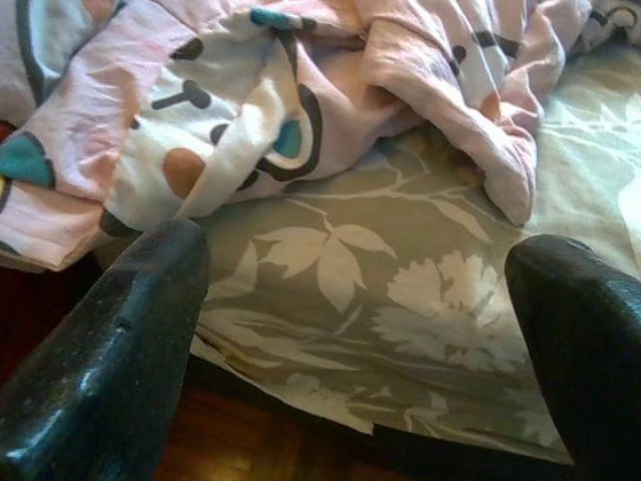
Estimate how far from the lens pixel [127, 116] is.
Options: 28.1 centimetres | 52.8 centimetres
28.1 centimetres
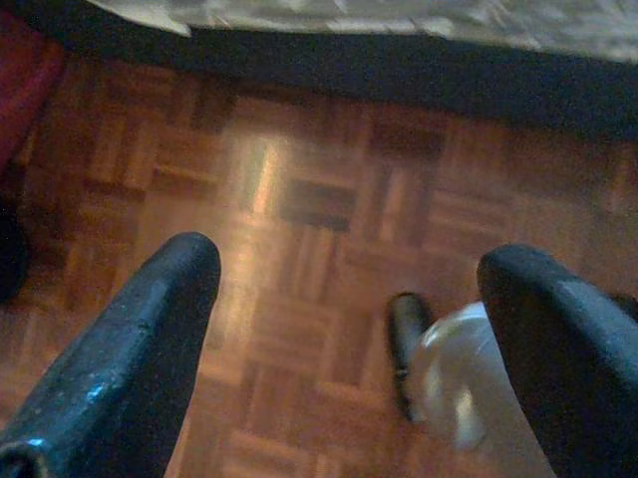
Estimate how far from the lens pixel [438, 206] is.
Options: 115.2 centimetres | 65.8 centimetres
65.8 centimetres
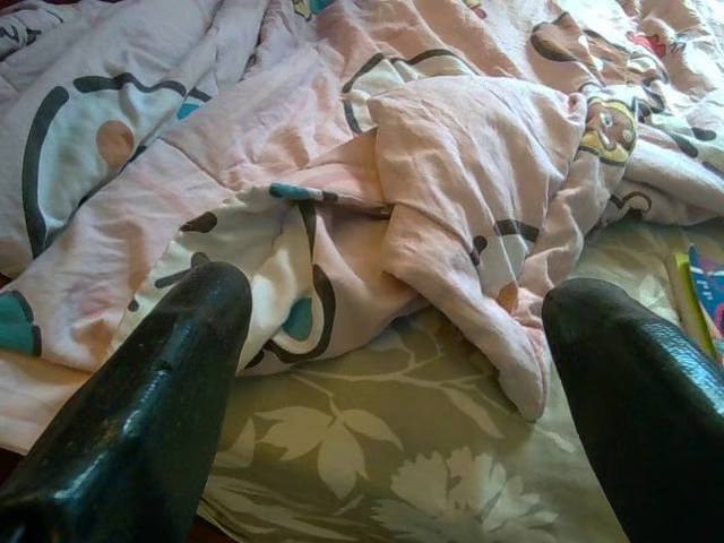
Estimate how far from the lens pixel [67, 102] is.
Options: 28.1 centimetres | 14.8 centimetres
28.1 centimetres
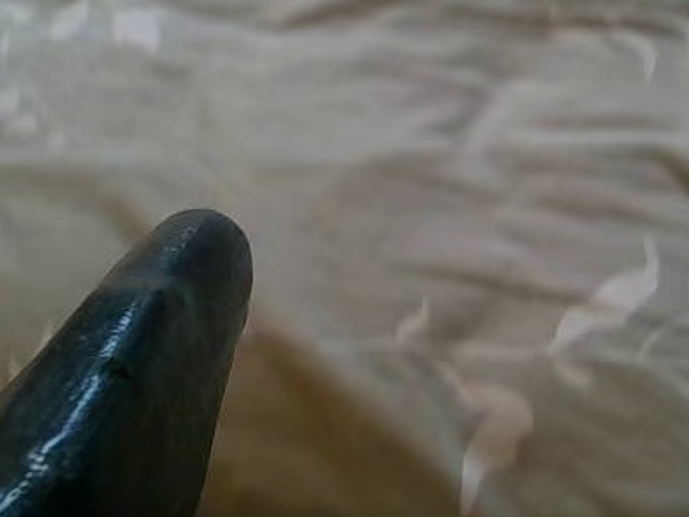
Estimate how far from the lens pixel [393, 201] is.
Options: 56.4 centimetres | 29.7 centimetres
29.7 centimetres
